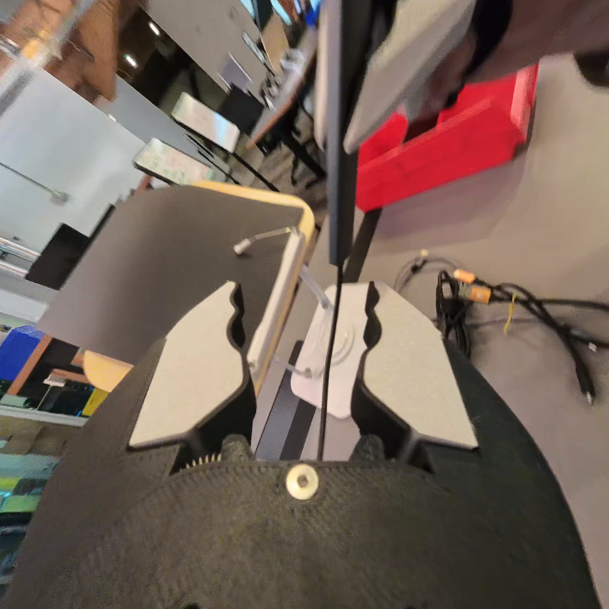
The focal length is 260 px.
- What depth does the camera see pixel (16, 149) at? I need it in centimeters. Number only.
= 311.9
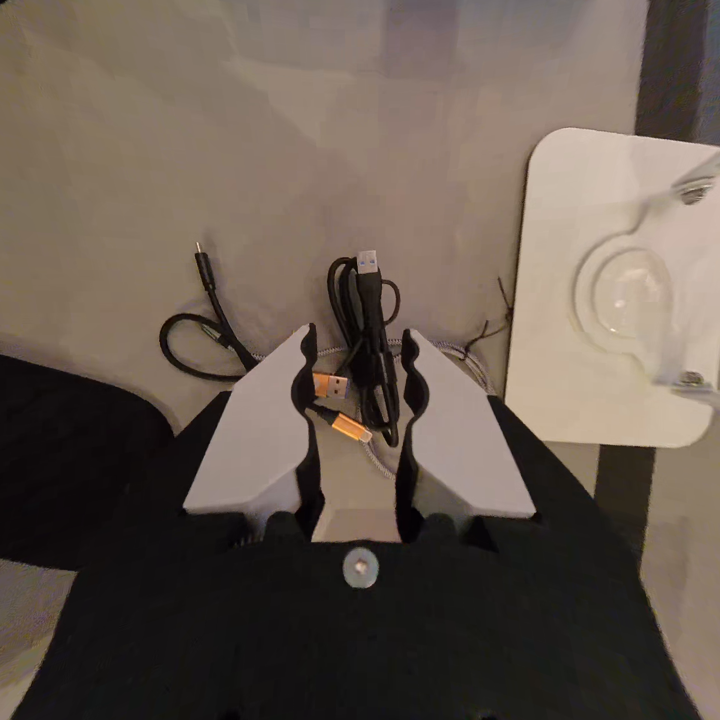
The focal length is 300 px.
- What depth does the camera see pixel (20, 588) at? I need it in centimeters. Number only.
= 21.9
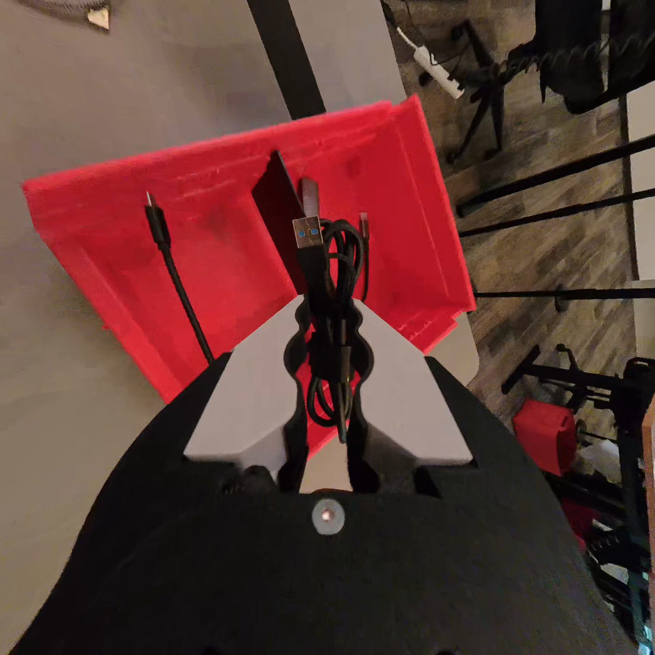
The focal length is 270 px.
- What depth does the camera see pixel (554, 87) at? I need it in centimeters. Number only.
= 103.6
